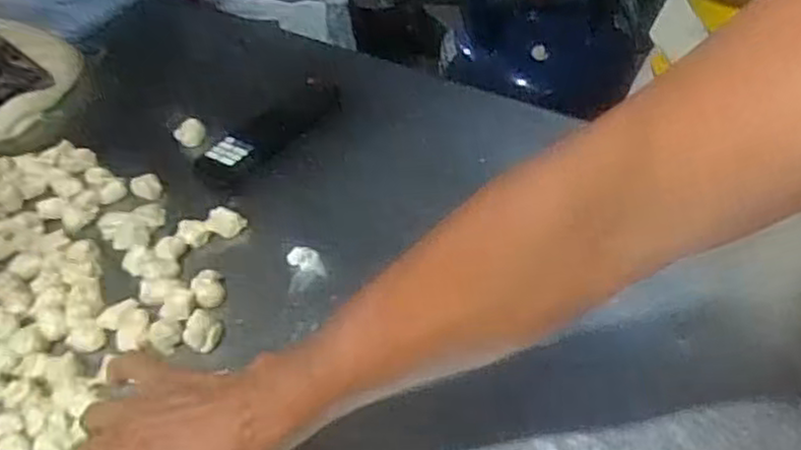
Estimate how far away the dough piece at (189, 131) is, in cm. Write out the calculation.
Endpoints: (180, 144), (202, 122)
Real size ≈ 3.2 cm
Apparent size = √((202 − 180)² + (144 − 122)²) = 31 px
Focal length ≈ 730 px
Distance = focal length × real size / apparent size = 730 × 3.2 / 31 = 75.4 cm
